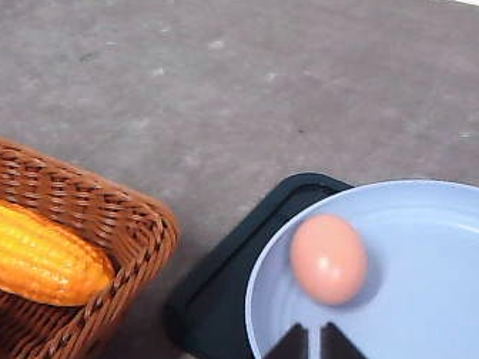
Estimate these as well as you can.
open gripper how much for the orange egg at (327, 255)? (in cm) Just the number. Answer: 4.3
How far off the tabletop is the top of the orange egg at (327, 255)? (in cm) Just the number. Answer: 4.8
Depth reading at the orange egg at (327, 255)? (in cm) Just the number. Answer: 35.0
